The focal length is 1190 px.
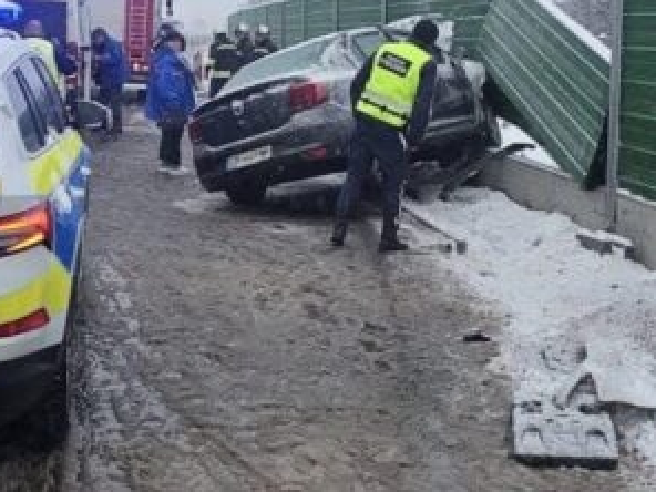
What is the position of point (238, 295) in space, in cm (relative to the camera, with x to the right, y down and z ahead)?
(-55, 30, 718)

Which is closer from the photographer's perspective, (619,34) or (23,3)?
(619,34)

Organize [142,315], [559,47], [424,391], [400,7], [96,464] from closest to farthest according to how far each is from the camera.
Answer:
[96,464], [424,391], [142,315], [559,47], [400,7]

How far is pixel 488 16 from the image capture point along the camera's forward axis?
12309 millimetres

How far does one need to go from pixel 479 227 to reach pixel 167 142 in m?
5.34

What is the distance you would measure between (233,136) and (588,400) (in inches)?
226

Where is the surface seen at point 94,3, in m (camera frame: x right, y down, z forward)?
(-4.80, -4.99, 23.90)

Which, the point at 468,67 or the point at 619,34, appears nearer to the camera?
the point at 619,34

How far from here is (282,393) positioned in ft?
17.4

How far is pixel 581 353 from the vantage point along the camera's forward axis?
568cm

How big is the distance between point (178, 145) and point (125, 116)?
901 cm

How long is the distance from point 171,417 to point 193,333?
4.54 ft

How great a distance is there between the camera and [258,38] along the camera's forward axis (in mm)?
19141

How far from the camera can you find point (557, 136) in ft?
32.0

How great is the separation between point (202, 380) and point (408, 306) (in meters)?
1.92

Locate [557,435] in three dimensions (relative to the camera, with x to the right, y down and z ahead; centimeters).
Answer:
(87, 72, 471)

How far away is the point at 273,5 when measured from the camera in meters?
28.9

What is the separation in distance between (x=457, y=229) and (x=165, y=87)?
17.6ft

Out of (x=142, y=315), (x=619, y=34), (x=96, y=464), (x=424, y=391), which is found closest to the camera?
(x=96, y=464)

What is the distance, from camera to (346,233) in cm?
947

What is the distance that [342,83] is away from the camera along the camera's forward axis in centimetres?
1000

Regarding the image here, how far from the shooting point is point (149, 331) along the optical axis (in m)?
6.26
